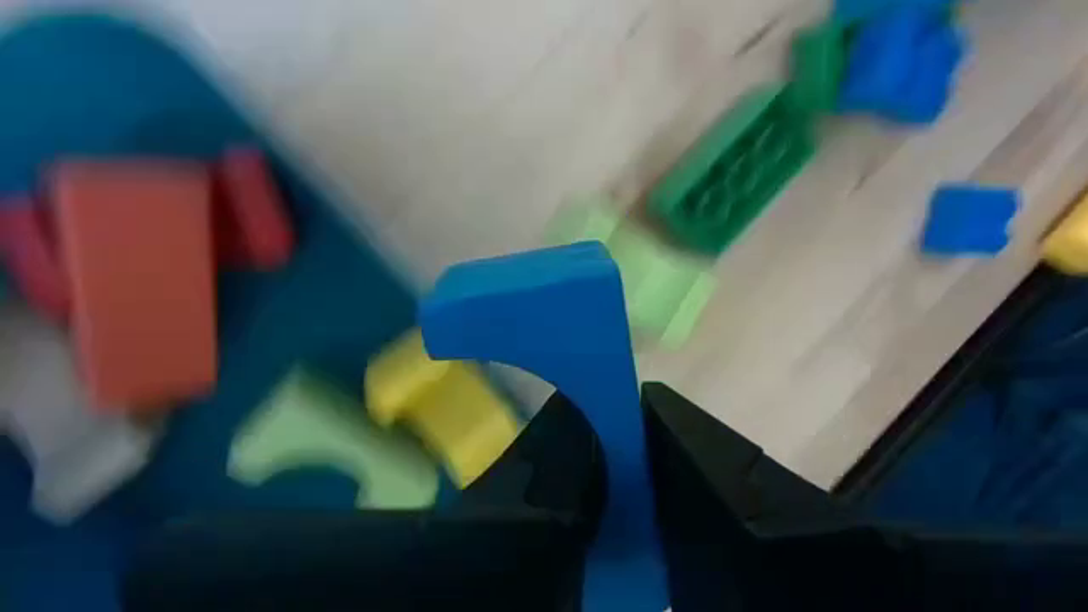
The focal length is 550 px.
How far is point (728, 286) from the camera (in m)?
0.25
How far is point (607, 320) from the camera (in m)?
0.07
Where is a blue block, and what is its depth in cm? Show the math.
Pixel: (973, 211)
Edge pixels: (966, 253), (974, 186)
Size in pixels = sqrt((974 - 966)**2 + (253 - 186)**2) = 67 px
True size ~ 3.2 cm
Distance from the camera = focal length * true size / size in pixels = 550 * 3.2 / 67 = 26.3 cm
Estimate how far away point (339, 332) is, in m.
0.19
